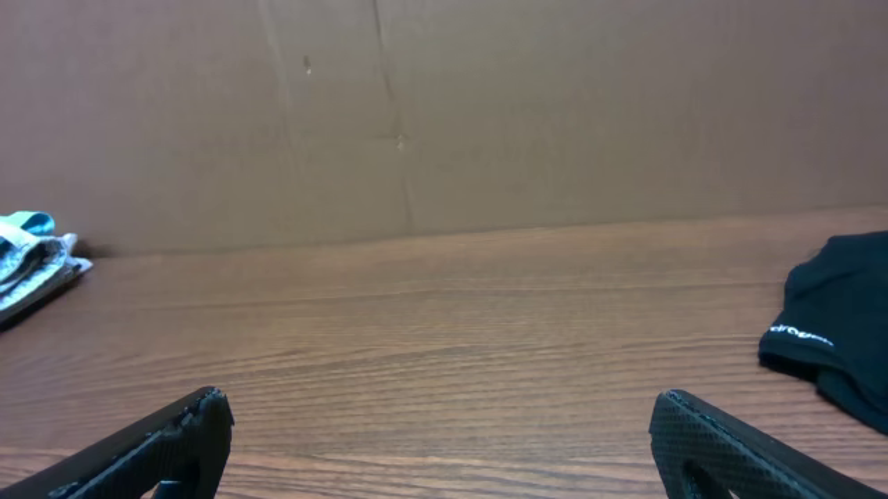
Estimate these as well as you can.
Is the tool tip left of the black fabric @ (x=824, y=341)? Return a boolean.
true
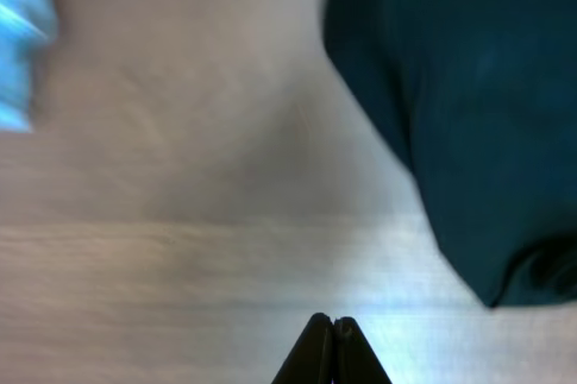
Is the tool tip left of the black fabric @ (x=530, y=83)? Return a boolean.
true
